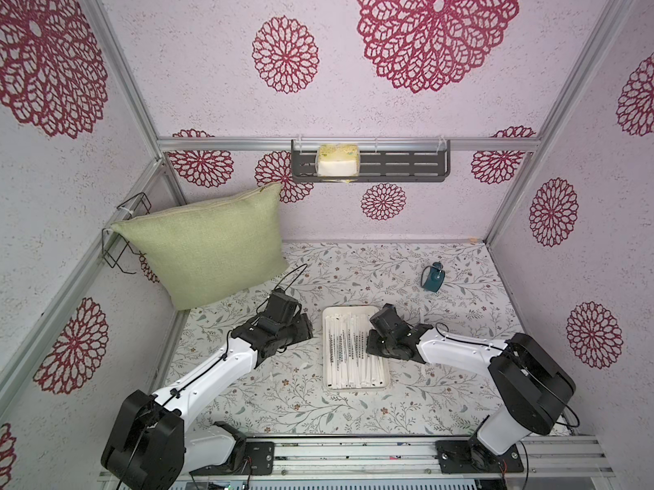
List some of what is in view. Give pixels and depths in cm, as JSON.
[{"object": "yellow white sponge box", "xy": [339, 163], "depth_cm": 92.1}, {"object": "green cushion", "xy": [232, 243], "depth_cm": 83.4}, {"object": "teal alarm clock", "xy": [436, 274], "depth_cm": 102.3}]
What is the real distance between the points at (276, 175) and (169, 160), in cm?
34.7
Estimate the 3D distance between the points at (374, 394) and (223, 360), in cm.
49.2
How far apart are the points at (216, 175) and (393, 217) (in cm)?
67.4
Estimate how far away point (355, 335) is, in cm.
96.2
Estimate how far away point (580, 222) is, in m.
0.84
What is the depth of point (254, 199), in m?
0.85
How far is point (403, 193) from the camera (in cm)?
112.8
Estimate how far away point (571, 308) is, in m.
0.86
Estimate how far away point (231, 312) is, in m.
1.03
